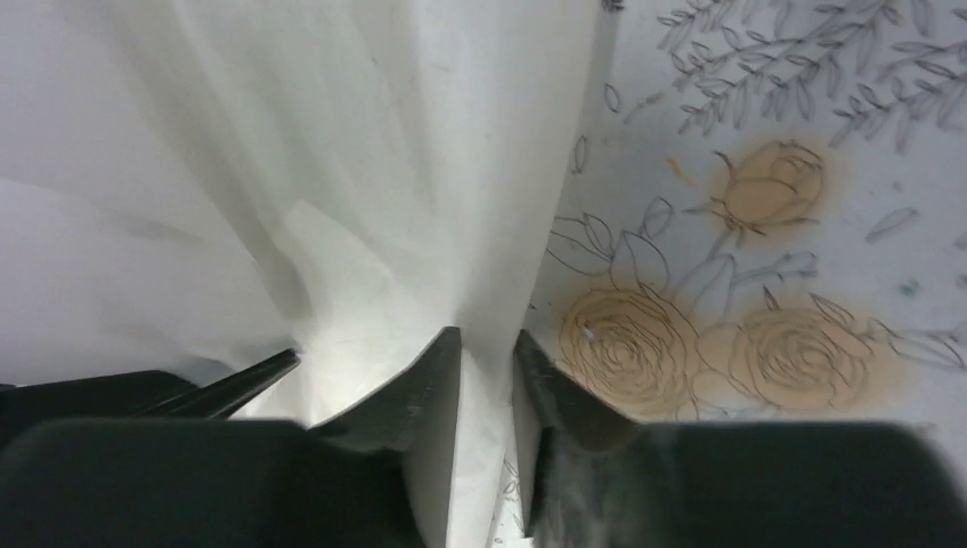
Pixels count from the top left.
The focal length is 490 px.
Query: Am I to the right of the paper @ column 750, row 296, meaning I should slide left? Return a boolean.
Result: false
